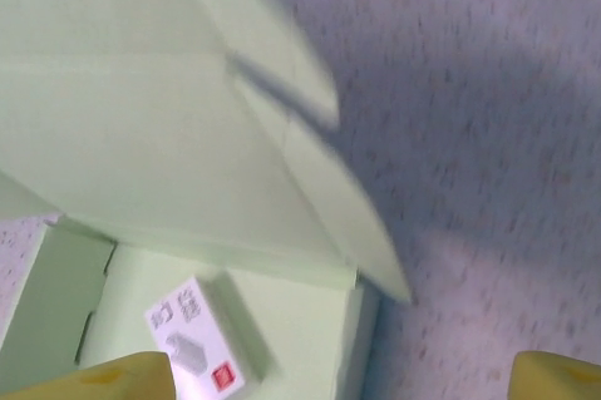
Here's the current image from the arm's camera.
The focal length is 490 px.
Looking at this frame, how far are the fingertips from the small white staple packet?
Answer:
13.0 cm.
